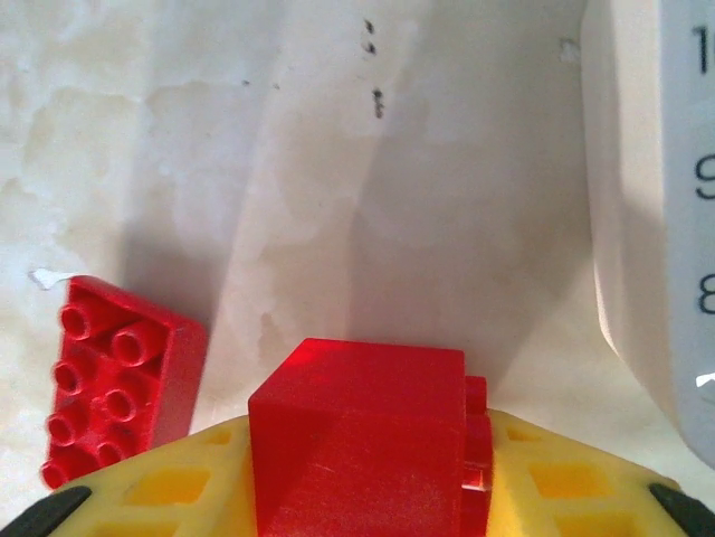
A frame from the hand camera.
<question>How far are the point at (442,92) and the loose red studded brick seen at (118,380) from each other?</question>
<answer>About 102 mm, straight-line.</answer>
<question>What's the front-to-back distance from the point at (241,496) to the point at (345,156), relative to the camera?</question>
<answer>by 41 mm</answer>
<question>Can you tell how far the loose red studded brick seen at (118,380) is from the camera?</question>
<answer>I'd estimate 107 mm.</answer>
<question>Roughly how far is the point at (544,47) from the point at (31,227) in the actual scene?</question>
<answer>Roughly 147 mm.</answer>
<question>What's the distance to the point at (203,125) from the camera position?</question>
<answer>The point at (203,125) sits about 110 mm away.</answer>
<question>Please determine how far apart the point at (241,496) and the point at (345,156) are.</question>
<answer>roughly 73 mm</answer>
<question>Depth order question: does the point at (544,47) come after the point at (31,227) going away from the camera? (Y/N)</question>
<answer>N</answer>
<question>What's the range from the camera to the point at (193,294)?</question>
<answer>Estimated at 121 mm.</answer>
